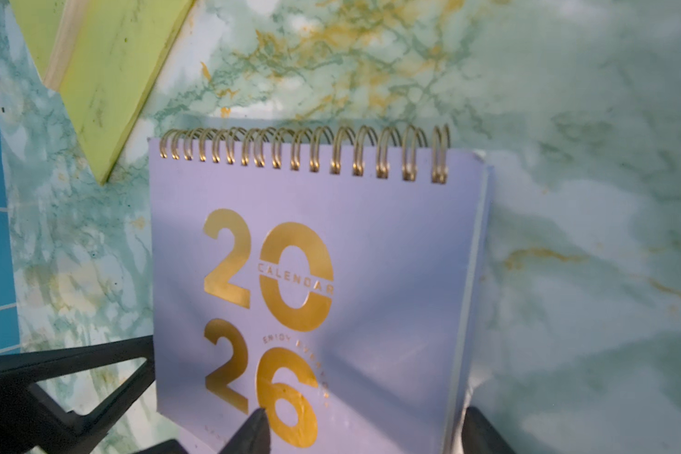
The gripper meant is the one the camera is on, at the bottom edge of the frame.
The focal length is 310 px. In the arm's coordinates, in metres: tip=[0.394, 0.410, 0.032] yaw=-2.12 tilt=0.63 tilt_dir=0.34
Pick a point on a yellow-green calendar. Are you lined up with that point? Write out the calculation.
Yellow-green calendar: pixel (104, 51)
Where the gripper would land if lowered vertically: (369, 414)
Gap right in the image ≈ -0.181 m
Gap up in the image ≈ 0.150 m
Image right, in the arm's axes = (cos(yaw), sin(yaw)) = (cos(-2.12), sin(-2.12)) = (-0.522, -0.853)
Image up, in the arm's axes = (-sin(yaw), cos(yaw)) = (0.853, -0.522)
Move = gap right × image right + gap up × image up = -0.181 × (-0.522, -0.853) + 0.150 × (0.853, -0.522) = (0.222, 0.076) m
New position = tip + move = (0.394, 0.410) + (0.222, 0.076) = (0.616, 0.486) m
Length of the move = √(0.222² + 0.076²) = 0.235 m
Lined up (within 0.02 m)? 0.235 ≥ 0.02, so no
